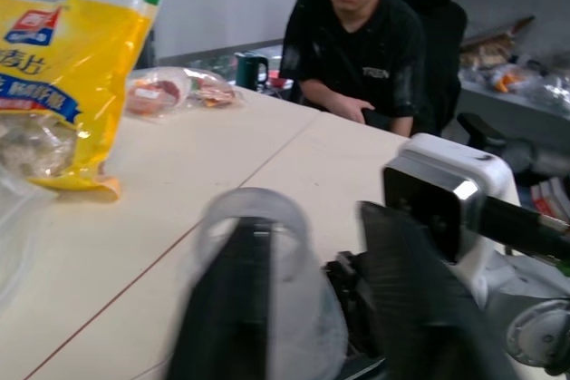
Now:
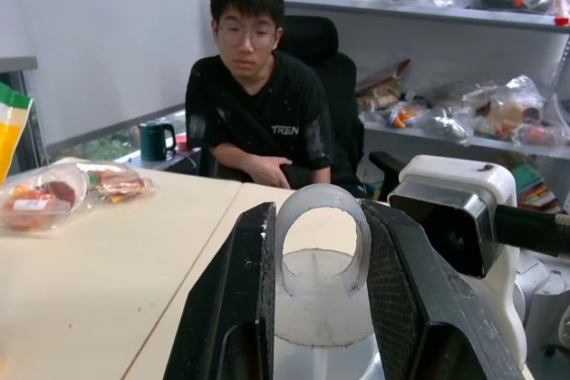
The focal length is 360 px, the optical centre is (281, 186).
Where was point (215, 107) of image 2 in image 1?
[311, 41]
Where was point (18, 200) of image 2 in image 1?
[139, 89]
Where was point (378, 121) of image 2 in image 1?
[478, 81]
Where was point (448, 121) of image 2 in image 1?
[560, 92]
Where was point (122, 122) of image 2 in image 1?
[225, 48]
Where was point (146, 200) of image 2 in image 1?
[234, 110]
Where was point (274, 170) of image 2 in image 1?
[354, 111]
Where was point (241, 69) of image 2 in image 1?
[343, 2]
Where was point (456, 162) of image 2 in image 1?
moved
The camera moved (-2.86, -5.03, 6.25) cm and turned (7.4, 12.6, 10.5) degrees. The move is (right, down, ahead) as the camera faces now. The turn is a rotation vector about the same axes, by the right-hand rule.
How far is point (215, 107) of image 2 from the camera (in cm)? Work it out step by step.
Same point in image 1: (311, 41)
Lens distortion: small
Without the rotation = (311, 41) rotated by (-7.4, -12.6, -10.5) degrees = (210, 95)
Shift in y = 95 - 107 = -12 px
Pixels from centre = 95 - 186 = -91 px
Depth = (focal length · move down - pixels from centre · move ahead) / shift = (360 · (-5.03) - (-91) · 6.25) / (-12) = (-1810.8 - (-568.75)) / (-12) = -1242.05 / (-12) = 103.5 cm
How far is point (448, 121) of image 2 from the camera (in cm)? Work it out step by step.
Same point in image 1: (560, 92)
Lens distortion: too large to triangulate
Depth by eye ≈ 140.5 cm
